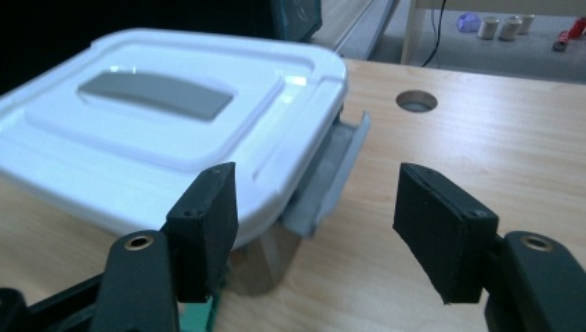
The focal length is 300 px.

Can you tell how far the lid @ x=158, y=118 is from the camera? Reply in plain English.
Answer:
The depth is 19.3 cm.
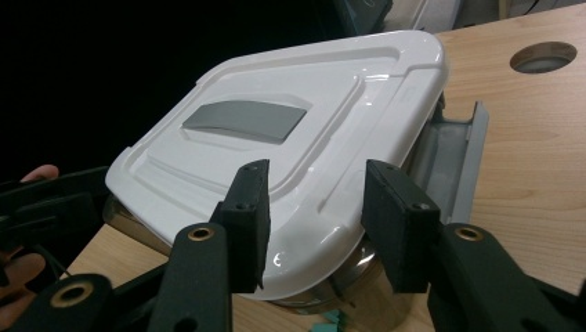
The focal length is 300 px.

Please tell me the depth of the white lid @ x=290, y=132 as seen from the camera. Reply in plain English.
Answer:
16.6 cm or so.
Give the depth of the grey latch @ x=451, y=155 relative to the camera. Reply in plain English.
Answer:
That's 13.5 cm.
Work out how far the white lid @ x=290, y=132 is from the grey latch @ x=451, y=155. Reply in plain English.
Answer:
That's roughly 8.0 cm.
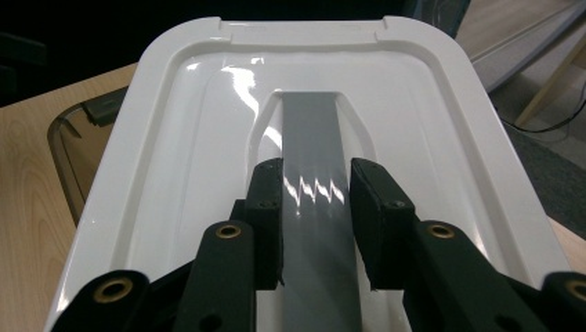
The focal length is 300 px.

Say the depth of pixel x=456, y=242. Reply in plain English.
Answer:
Around 6.4 cm.
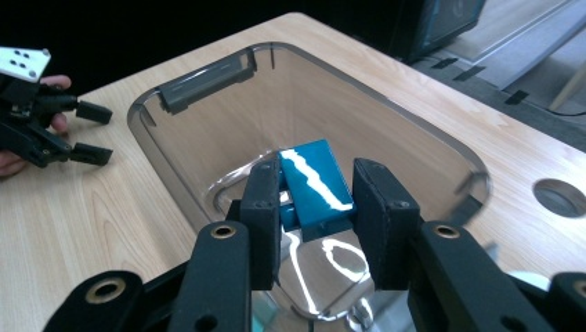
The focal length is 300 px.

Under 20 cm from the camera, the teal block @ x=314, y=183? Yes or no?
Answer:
yes
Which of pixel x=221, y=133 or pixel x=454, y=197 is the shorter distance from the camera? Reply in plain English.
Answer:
Should be pixel x=454, y=197.
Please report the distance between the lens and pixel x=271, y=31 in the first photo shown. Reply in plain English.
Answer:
That's 147.9 cm.
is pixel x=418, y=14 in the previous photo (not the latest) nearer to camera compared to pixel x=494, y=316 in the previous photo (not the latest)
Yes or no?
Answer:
no
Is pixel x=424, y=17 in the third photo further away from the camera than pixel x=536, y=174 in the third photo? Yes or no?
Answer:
yes
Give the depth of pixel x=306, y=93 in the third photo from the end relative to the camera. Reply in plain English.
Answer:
Close to 18.7 cm.
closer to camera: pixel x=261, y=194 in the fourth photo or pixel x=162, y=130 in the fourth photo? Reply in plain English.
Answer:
Pixel x=261, y=194 in the fourth photo is nearer.
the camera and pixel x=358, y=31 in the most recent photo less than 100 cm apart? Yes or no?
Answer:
no
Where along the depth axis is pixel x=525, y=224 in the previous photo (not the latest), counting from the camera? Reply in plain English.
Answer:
10.0 cm.
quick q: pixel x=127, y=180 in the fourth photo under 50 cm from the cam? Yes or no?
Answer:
yes
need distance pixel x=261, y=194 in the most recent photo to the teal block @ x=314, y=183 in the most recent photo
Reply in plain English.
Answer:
~2.6 cm
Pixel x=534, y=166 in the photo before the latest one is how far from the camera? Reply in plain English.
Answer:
Approximately 122.1 cm.
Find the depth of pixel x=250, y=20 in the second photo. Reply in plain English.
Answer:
It's about 136.1 cm away.
